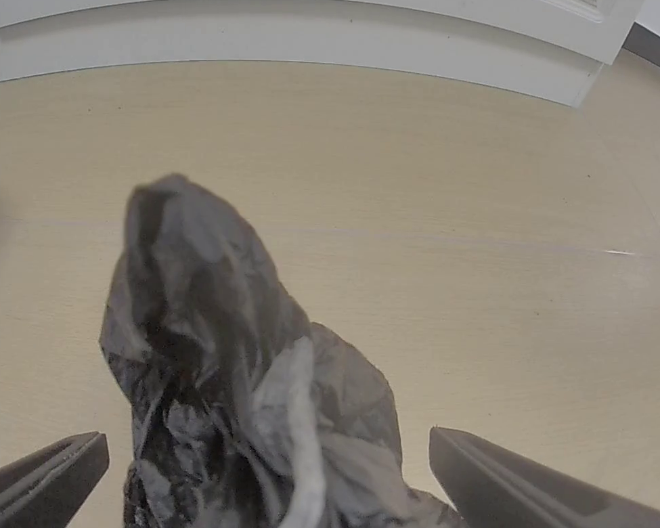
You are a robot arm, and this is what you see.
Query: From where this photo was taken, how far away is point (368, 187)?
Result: 283 mm or so.
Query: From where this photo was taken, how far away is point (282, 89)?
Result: 350 mm or so.
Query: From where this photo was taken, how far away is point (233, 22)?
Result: 332 mm or so.
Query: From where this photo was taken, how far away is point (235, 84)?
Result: 346 mm or so.
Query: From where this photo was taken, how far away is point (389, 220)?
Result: 267 mm or so.
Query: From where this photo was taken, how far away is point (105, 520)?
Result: 128 mm or so.
